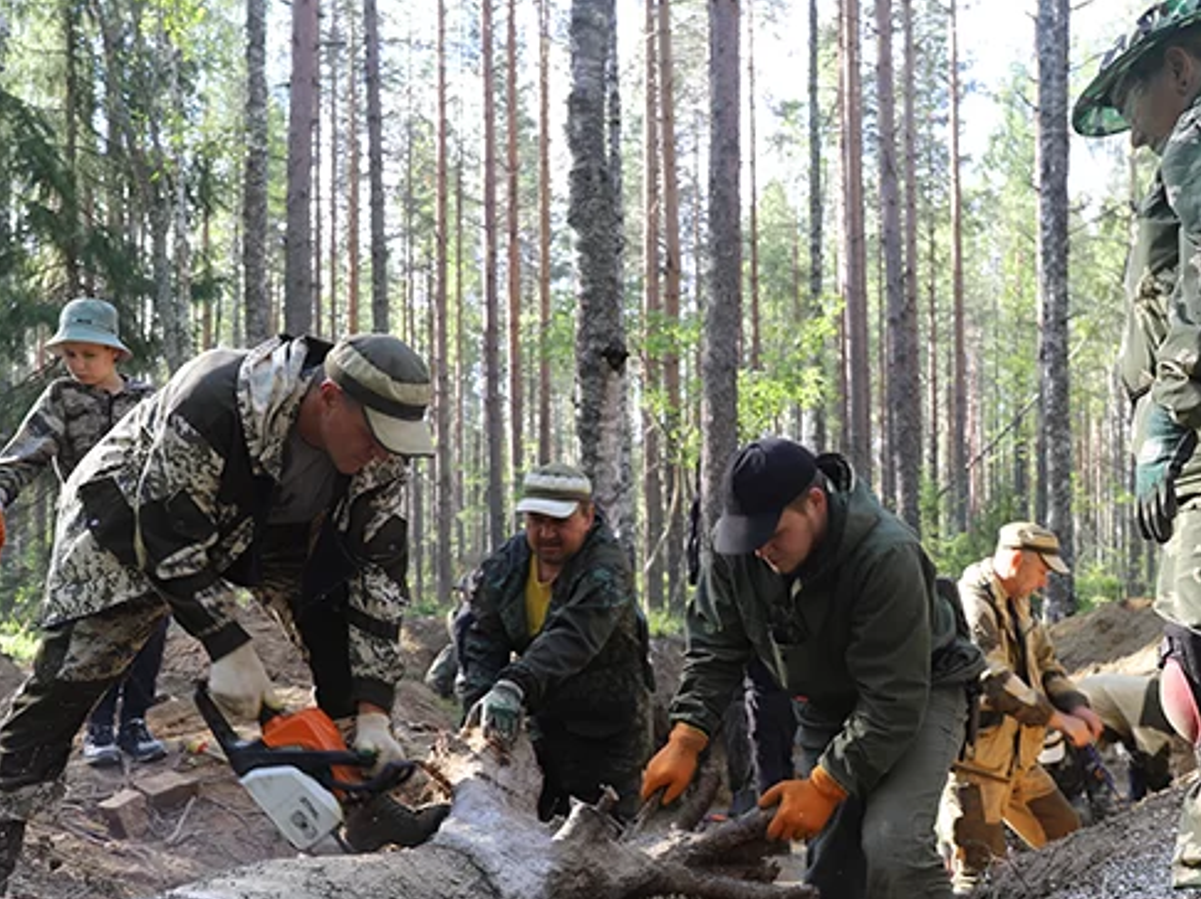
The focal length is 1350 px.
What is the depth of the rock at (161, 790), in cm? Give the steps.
Opposite edges: (138, 792), (197, 776)
Real size ≈ 31.7 cm
Size in pixels = √((197 − 138)² + (792 − 776)²) = 61 px
Depth = focal length × real size ÷ size in pixels = 1350 × 31.7 ÷ 61 = 701.6 cm
